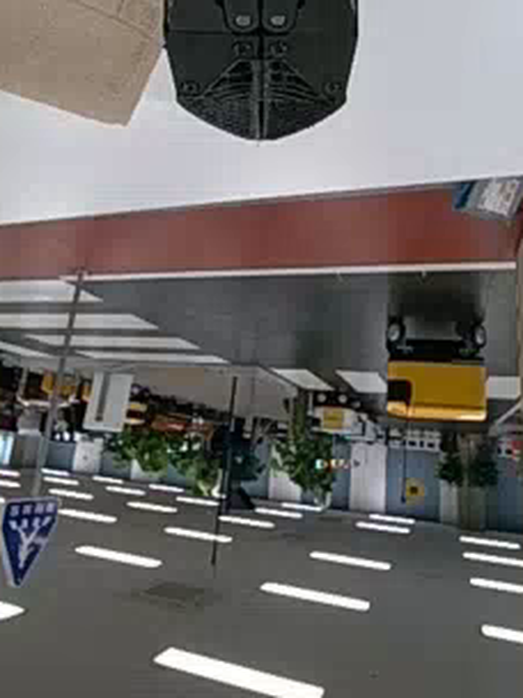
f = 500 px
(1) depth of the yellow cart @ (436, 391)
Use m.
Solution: ~3.81 m
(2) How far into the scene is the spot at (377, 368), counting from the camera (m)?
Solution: ~6.30 m
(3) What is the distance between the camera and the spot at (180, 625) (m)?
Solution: ~4.77 m
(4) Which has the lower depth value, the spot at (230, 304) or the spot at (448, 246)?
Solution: the spot at (448, 246)
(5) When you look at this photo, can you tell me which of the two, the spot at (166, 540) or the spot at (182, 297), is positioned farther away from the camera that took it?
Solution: the spot at (166, 540)
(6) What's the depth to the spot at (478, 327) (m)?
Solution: ~3.85 m
